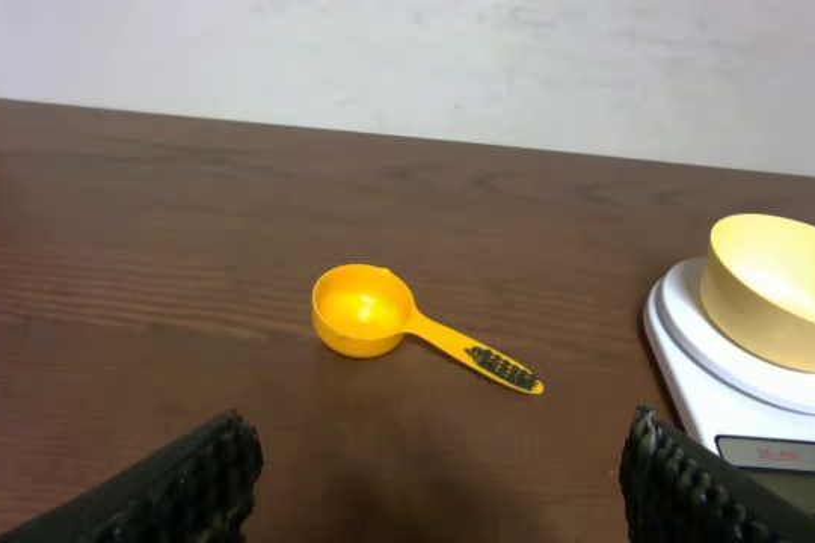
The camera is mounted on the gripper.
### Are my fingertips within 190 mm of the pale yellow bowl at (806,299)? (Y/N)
N

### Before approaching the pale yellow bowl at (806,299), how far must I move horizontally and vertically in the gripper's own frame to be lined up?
Right 254 mm / down 95 mm

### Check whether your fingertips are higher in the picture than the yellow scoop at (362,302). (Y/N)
N

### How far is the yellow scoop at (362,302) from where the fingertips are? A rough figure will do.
About 241 mm

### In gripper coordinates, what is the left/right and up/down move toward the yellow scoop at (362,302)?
Left 55 mm / down 91 mm

